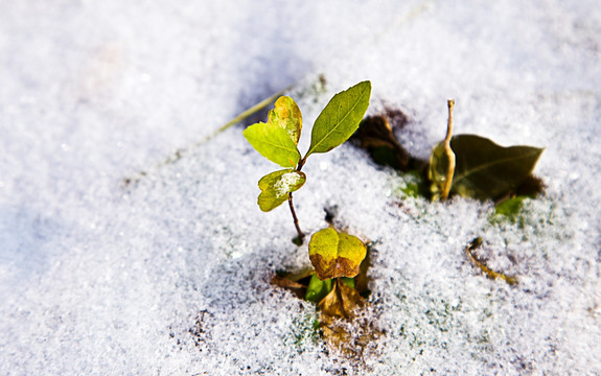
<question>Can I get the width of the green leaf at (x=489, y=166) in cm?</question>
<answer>approx. 2.5 centimetres</answer>
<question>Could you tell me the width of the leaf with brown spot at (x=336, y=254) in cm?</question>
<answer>approx. 2.0 centimetres</answer>
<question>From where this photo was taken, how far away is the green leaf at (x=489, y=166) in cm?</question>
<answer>approx. 23.3 centimetres</answer>
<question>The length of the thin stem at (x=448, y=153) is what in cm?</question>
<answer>approx. 4.2 centimetres</answer>
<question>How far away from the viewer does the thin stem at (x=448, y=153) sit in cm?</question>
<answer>approx. 22.4 centimetres</answer>
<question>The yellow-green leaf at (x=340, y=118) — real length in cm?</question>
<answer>approx. 3.4 centimetres</answer>
